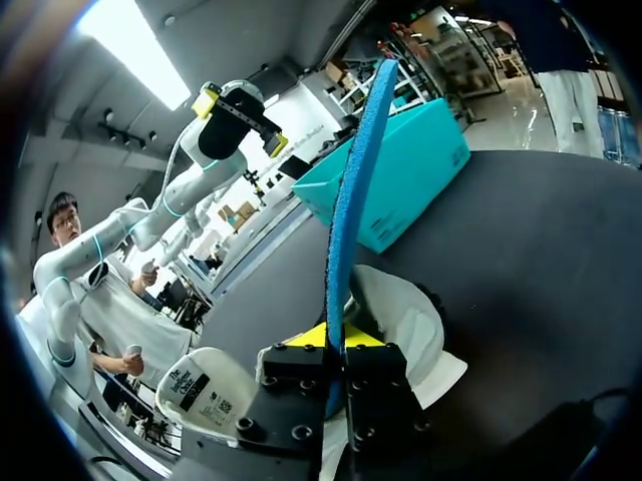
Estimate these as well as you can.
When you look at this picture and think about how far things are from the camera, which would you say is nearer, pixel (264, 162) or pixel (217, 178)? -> pixel (217, 178)
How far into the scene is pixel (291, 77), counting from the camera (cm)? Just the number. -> 368.7
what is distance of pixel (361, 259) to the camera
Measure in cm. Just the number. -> 36.0
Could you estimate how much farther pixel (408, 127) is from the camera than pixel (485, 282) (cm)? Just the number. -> 10.6
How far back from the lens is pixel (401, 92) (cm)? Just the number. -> 277.8
